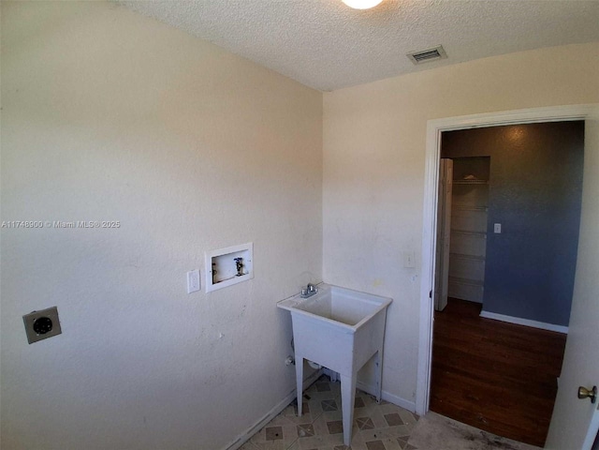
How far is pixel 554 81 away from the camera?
1611 millimetres

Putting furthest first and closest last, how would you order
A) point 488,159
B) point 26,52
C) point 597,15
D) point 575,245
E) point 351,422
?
point 488,159
point 575,245
point 351,422
point 597,15
point 26,52

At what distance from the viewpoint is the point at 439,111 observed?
1943 millimetres

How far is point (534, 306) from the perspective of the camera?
3447 millimetres

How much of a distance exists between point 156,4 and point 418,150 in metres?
1.66

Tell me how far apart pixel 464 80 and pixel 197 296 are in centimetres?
202

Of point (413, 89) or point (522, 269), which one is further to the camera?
point (522, 269)

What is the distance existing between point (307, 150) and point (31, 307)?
182 centimetres

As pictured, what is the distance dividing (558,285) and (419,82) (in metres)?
2.89

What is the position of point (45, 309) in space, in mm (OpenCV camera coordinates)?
(-910, 303, 1079)

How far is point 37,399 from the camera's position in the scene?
1.08 metres

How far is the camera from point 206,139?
62.5 inches

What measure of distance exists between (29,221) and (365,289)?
2.04 metres

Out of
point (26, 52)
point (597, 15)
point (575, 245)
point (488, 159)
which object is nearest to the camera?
point (26, 52)

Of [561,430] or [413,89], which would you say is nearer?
[561,430]

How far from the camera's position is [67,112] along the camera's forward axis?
3.63ft

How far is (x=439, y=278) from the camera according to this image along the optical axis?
3906 millimetres

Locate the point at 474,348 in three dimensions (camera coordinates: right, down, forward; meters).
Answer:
(1.78, 1.25, 3.07)

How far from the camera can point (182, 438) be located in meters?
1.59

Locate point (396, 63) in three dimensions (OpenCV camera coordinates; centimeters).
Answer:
(59, -98, 183)

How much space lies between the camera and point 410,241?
6.98ft

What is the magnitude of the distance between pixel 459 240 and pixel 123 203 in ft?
14.0

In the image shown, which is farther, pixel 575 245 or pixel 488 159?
pixel 488 159
